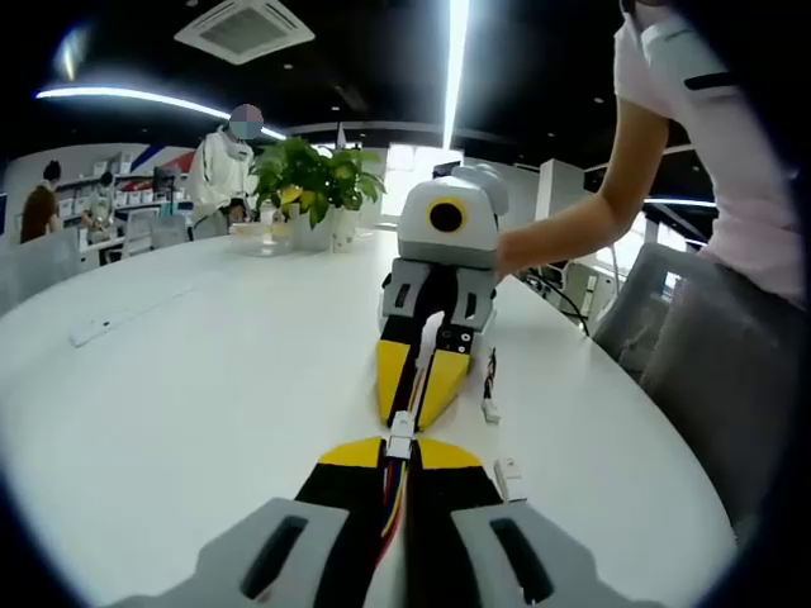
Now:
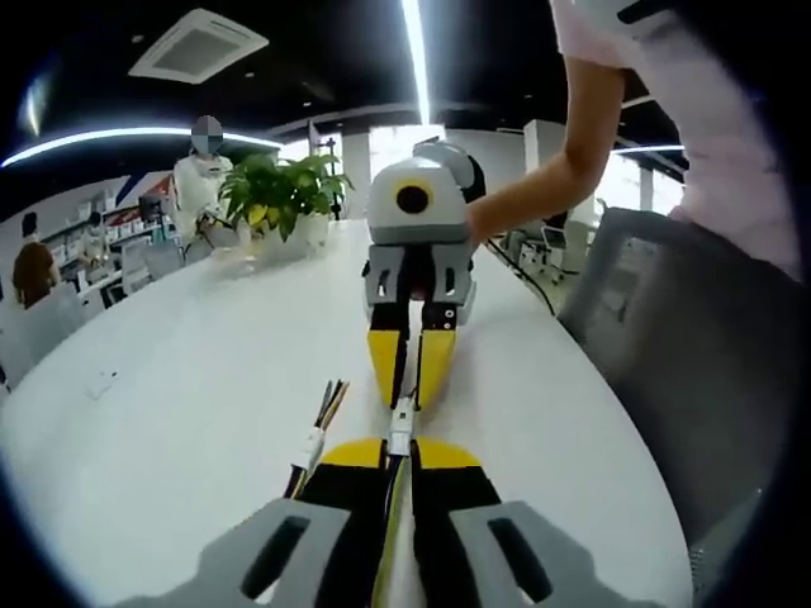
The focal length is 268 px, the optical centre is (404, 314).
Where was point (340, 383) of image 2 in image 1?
hidden
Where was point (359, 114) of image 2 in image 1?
[383, 128]
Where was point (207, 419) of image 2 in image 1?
[231, 393]
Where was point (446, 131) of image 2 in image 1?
[465, 158]
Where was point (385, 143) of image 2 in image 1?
[403, 161]
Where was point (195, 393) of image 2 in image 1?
[213, 360]
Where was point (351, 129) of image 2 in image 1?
[372, 142]
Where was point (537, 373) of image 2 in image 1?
[590, 380]
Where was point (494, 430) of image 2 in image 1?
[572, 423]
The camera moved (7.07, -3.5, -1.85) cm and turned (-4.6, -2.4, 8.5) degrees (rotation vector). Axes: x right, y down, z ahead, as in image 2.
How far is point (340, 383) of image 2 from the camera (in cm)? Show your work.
Same point in image 1: hidden, so can't triangulate
Depth ≈ 22.2 cm
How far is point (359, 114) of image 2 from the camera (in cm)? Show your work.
Same point in image 1: (383, 128)
Lens distortion: too large to triangulate
Depth ≈ 391.9 cm
